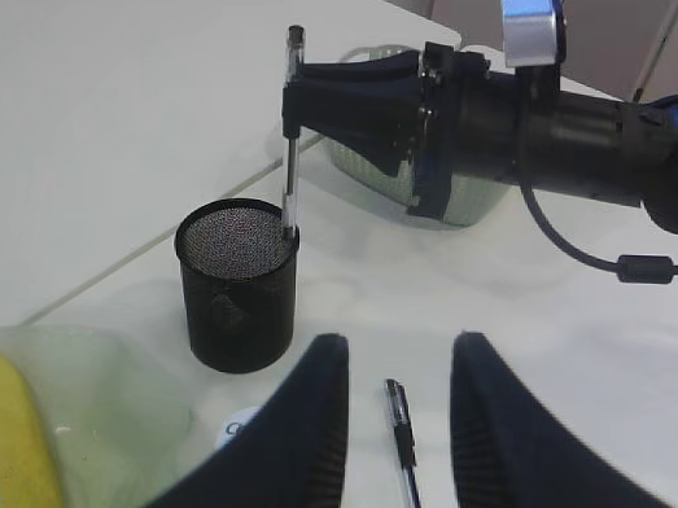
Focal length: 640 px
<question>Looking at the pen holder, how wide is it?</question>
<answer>0.075 meters.</answer>
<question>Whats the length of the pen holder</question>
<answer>0.129 meters.</answer>
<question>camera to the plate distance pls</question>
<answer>0.413 meters.</answer>
